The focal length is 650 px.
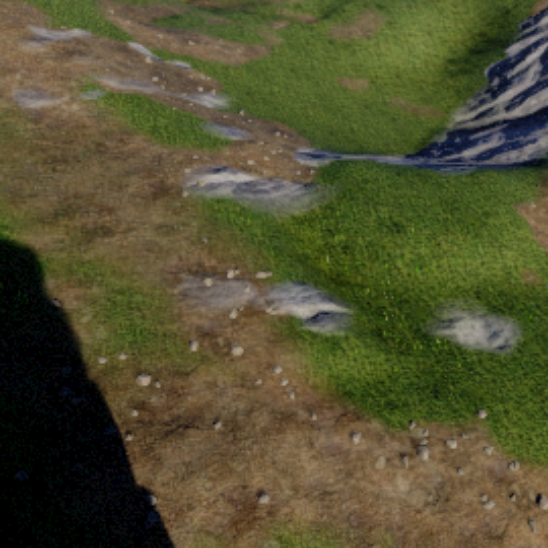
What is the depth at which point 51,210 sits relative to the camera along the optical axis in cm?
2138

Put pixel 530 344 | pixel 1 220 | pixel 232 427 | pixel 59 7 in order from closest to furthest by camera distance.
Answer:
pixel 232 427
pixel 530 344
pixel 1 220
pixel 59 7

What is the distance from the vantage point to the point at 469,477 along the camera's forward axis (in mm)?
15503

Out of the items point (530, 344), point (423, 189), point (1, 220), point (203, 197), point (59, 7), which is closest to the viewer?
point (530, 344)

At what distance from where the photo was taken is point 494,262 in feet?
70.5

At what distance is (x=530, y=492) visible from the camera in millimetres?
15418

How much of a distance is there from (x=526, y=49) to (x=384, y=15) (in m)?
9.67

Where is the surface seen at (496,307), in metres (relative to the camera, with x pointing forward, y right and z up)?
(20.21, 7.23, -1.08)

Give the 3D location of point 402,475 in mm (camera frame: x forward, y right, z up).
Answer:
(15353, 3107, -4682)

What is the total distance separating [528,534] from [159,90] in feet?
73.5

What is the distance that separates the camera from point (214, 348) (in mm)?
17664

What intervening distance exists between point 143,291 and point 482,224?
1173 centimetres

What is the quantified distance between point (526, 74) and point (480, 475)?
90.4 feet

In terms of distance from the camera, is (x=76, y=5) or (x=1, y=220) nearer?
(x=1, y=220)

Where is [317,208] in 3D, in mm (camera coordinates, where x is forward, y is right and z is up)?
(24056, 1738, 2495)

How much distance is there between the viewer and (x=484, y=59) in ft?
125

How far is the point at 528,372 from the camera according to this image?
17.9 meters

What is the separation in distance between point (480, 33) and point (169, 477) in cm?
3624

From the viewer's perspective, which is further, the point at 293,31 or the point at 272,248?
the point at 293,31

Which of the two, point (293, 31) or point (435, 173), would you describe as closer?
point (435, 173)

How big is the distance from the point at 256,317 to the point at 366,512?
20.2ft

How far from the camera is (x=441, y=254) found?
71.1ft

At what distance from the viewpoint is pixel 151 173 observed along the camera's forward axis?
23569 millimetres
